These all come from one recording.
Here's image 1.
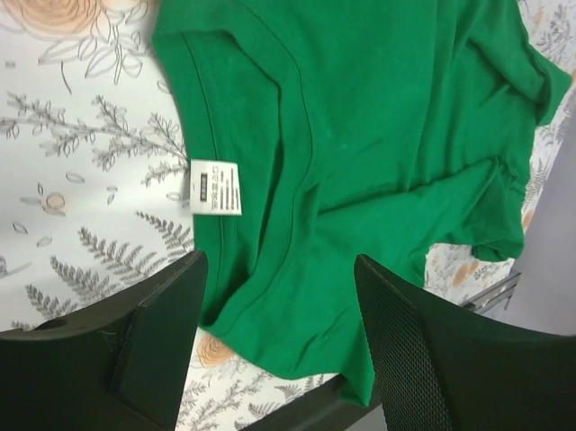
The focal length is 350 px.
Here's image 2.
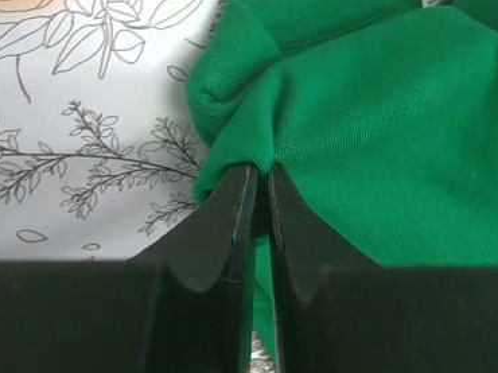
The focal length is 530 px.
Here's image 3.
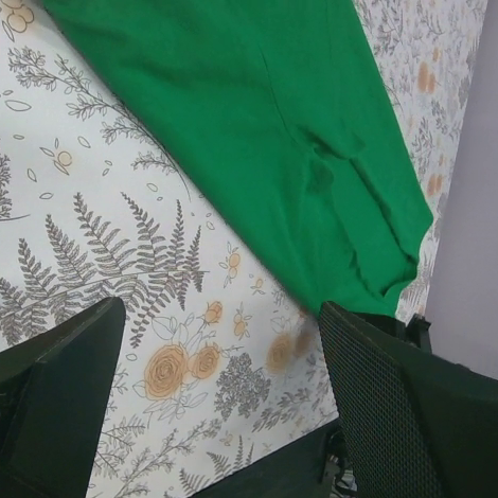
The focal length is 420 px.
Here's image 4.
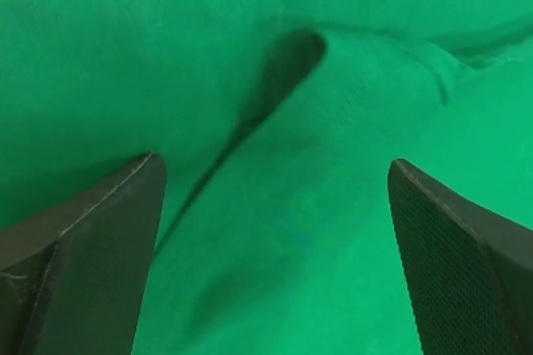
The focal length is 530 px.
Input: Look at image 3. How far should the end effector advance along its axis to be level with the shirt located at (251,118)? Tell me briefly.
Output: Roughly 186 millimetres ahead of the tips.
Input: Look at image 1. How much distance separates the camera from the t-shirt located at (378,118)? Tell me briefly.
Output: Approximately 247 millimetres.
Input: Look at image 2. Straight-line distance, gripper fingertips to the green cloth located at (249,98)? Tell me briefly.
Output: The fingertips are 22 millimetres from the green cloth located at (249,98).
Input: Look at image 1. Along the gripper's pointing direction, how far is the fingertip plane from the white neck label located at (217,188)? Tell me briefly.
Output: 62 millimetres along the approach axis.
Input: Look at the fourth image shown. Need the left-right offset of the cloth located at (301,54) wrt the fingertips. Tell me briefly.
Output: Probably 9 millimetres right.
